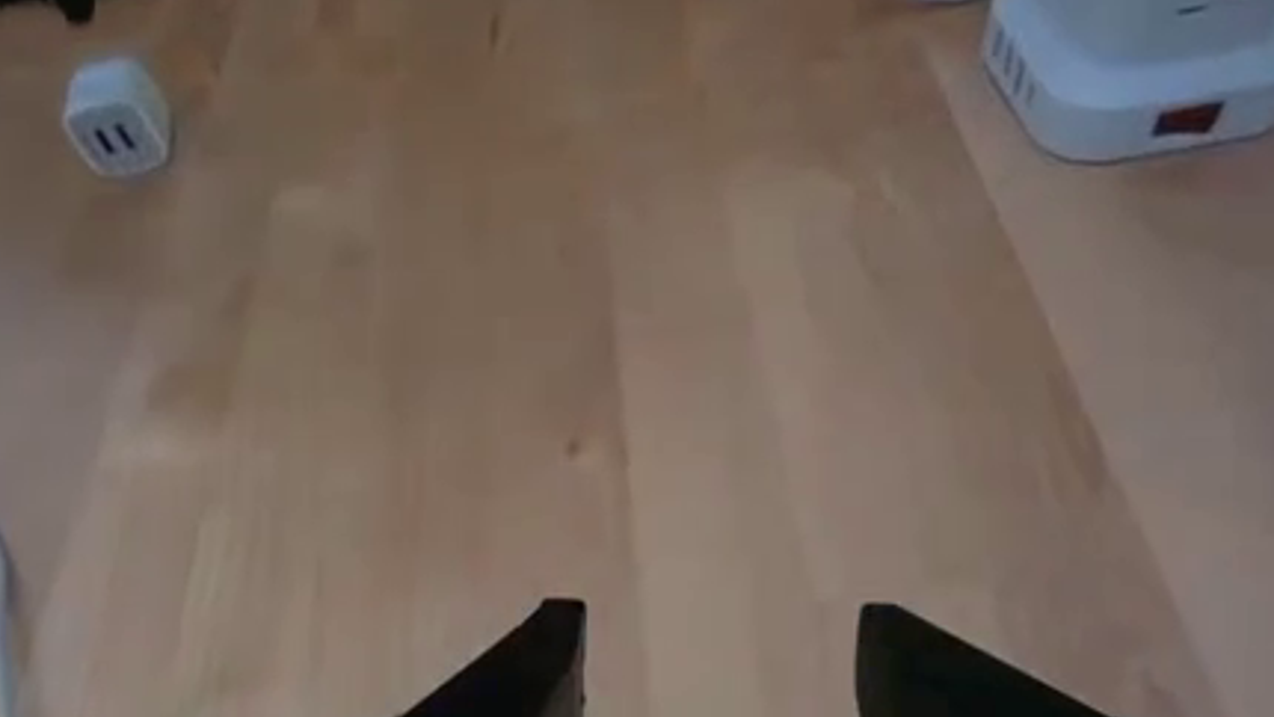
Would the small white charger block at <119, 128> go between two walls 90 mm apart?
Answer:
Yes
